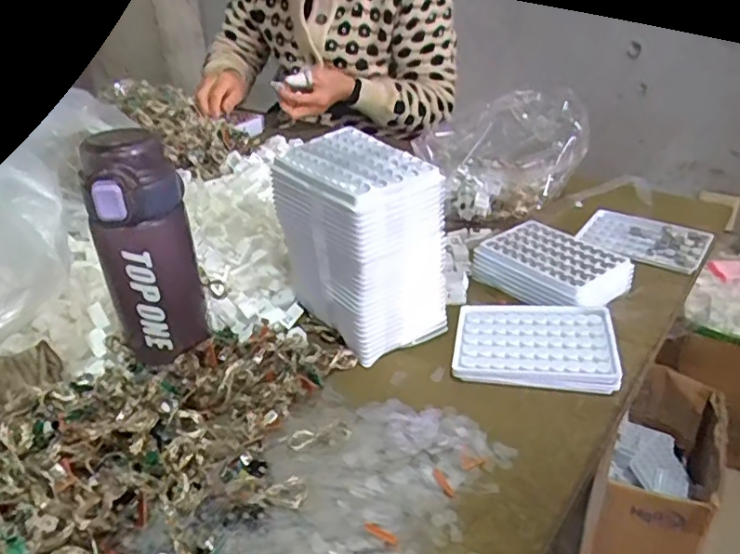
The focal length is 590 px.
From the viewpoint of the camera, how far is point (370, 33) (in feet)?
3.795

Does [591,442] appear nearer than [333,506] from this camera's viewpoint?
No

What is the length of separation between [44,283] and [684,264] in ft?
1.938

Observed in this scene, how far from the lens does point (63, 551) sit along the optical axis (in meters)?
0.324

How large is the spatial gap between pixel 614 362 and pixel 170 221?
364 millimetres

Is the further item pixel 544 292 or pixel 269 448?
pixel 544 292

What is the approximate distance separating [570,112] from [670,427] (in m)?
0.652

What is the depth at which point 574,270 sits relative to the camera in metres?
0.560

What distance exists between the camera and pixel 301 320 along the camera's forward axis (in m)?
0.572

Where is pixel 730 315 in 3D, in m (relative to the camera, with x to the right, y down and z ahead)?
(0.698, 0.075, 1.152)

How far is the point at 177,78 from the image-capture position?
2187mm

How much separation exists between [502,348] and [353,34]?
85.7 cm

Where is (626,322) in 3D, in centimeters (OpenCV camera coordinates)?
(22.5, 4.0, 52.2)

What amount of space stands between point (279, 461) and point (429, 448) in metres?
0.106

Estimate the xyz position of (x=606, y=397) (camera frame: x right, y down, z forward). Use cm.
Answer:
(18.4, 9.4, 46.3)

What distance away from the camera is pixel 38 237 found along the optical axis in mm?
410

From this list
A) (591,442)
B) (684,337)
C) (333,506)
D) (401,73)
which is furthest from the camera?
(401,73)

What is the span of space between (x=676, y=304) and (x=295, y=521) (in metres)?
0.390

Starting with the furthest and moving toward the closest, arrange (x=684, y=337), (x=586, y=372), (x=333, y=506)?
(x=684, y=337) → (x=586, y=372) → (x=333, y=506)

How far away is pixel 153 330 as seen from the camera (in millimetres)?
474

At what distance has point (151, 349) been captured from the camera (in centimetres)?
48.7

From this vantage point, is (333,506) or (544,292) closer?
(333,506)

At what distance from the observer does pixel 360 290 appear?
48.0cm
